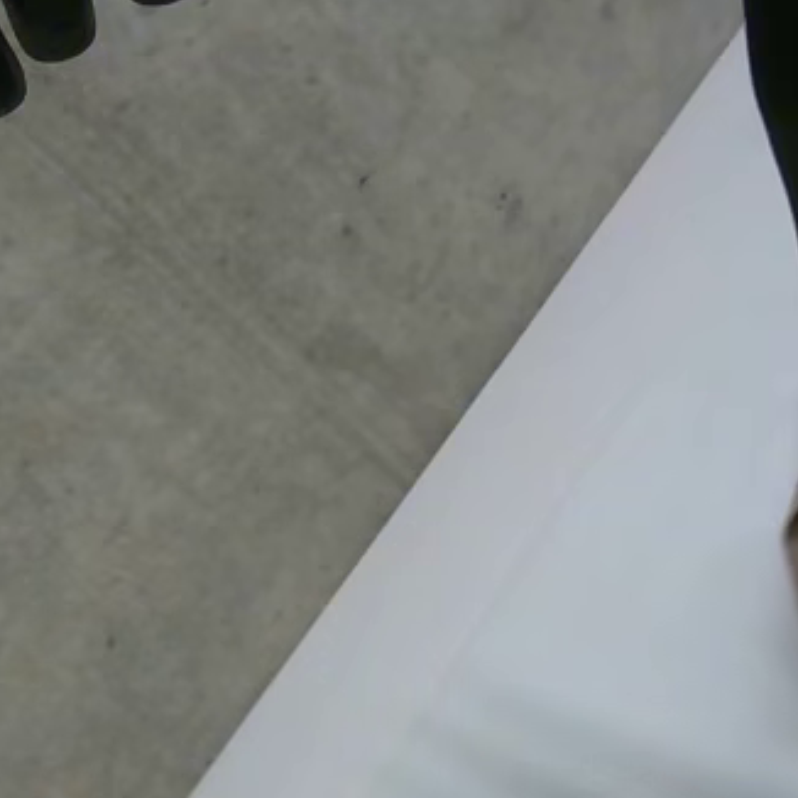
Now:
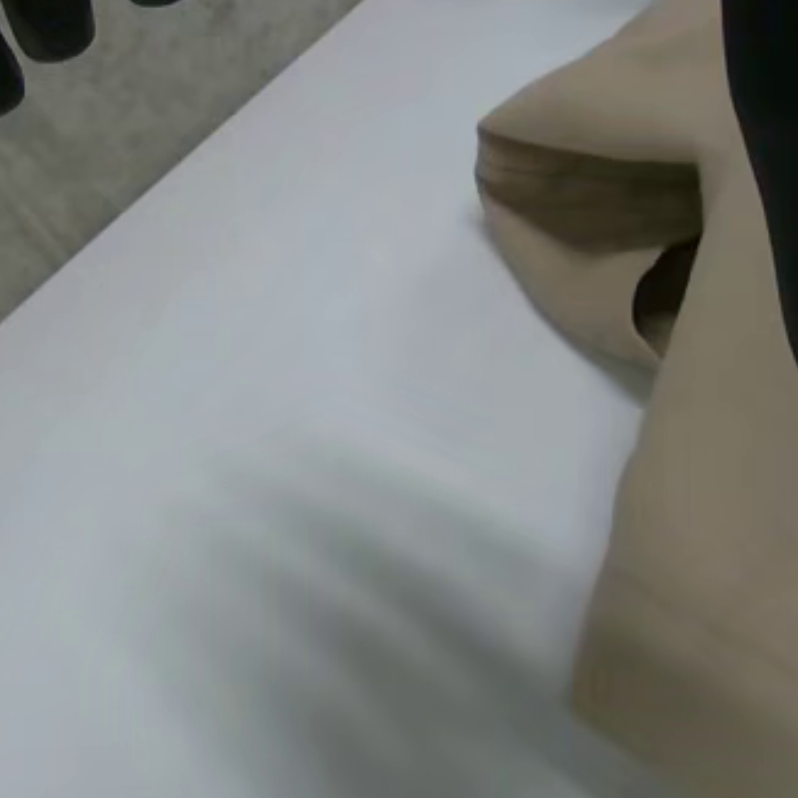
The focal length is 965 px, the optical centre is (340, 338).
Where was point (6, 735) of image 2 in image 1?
out of view
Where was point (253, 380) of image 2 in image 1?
[696, 549]
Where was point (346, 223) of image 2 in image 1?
[733, 371]
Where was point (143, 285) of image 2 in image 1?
[515, 482]
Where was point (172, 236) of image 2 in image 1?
[526, 429]
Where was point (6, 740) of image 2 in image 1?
out of view
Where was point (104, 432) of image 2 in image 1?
[533, 636]
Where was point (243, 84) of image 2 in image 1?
[544, 274]
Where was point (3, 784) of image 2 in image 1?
out of view
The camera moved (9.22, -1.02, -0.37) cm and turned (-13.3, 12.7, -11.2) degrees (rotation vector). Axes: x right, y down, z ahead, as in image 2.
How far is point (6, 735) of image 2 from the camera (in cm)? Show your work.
Match in image 1: out of view, so can't triangulate
Estimated depth: about 39.2 cm
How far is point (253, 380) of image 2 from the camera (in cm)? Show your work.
Match in image 1: (696, 549)
Lens distortion: small
Without the rotation = (696, 549) rotated by (13.3, -12.7, 11.2) degrees = (440, 357)
Shift in x = 440 - 253 = 187 px
Pixels from centre = 440 - 340 = 100 px
Depth = (focal length * move right - pixels from centre * move ahead) / shift = (965 * 9.22 - 100 * (-0.37)) / 187 = (8897.3 - (-37)) / 187 = 8934.3 / 187 = 47.8 cm
